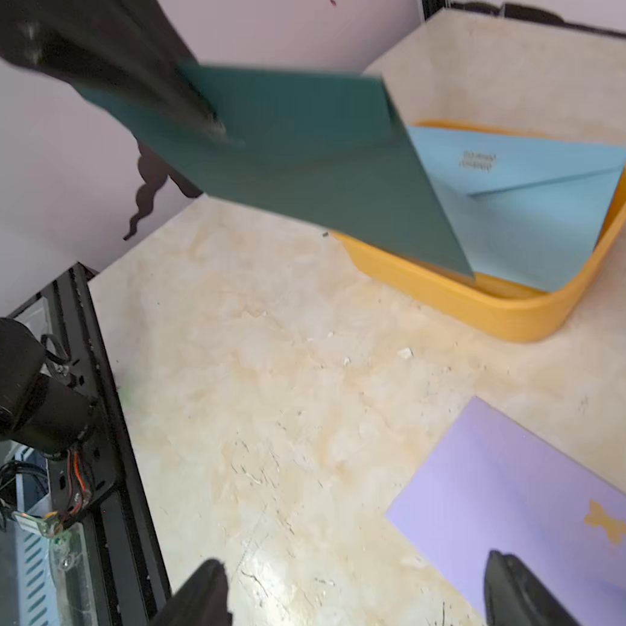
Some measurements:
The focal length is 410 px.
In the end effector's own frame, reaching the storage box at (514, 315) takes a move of 11.0cm to the right, 2.2cm down and 20.8cm forward.
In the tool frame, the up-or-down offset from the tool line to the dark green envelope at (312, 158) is 7.8cm up.
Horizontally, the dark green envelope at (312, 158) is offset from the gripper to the left.
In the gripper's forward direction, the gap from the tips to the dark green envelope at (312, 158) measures 12.1cm.
